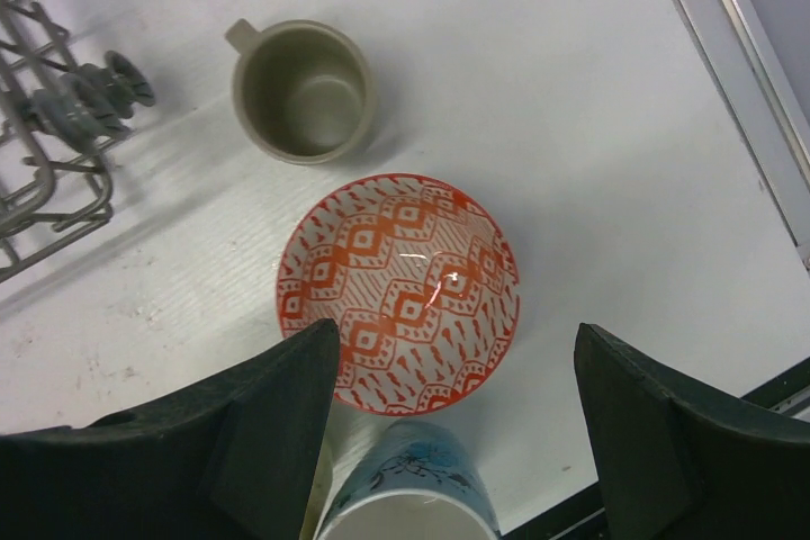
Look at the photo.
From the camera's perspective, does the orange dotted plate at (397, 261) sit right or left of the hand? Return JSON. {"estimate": "left"}
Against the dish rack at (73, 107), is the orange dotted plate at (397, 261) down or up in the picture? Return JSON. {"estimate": "down"}
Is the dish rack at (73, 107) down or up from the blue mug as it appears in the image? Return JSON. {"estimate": "up"}
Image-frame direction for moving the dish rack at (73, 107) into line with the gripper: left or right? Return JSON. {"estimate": "right"}
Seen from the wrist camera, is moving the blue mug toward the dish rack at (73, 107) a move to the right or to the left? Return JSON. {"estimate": "left"}
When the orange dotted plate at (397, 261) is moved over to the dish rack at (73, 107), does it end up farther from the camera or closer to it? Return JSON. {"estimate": "closer"}
